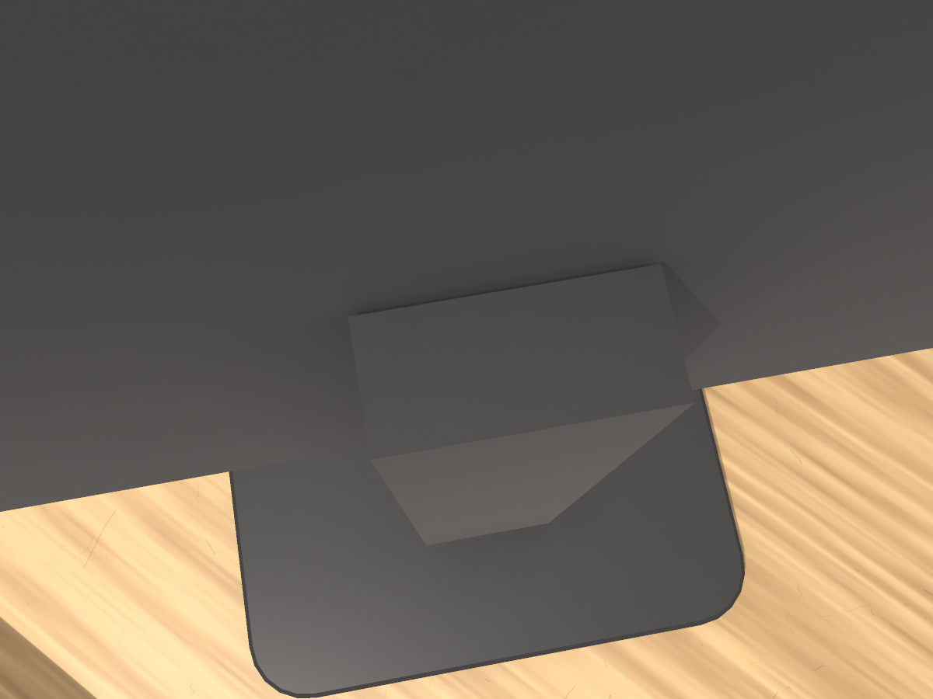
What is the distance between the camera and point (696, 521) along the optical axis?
0.42m

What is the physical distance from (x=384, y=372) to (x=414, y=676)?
28.0 centimetres

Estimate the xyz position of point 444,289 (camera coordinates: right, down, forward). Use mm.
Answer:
(-4, -10, 161)

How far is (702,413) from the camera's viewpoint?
432 mm

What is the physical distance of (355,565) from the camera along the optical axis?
1.358 feet

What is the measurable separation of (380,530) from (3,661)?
0.17m

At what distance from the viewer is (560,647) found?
406 mm

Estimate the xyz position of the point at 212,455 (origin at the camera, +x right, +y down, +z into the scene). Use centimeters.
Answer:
(-7.2, 3.0, 26.8)

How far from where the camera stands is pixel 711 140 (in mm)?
122

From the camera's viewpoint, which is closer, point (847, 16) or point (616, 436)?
point (847, 16)

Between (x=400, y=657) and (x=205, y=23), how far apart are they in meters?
0.36

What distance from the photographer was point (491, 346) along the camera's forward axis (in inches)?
6.31

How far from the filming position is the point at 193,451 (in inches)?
10.14

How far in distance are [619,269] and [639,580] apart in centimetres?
27.6

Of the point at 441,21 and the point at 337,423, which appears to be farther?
the point at 337,423

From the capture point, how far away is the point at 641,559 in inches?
16.35

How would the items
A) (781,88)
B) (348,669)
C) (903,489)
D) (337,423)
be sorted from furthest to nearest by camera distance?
(903,489) → (348,669) → (337,423) → (781,88)
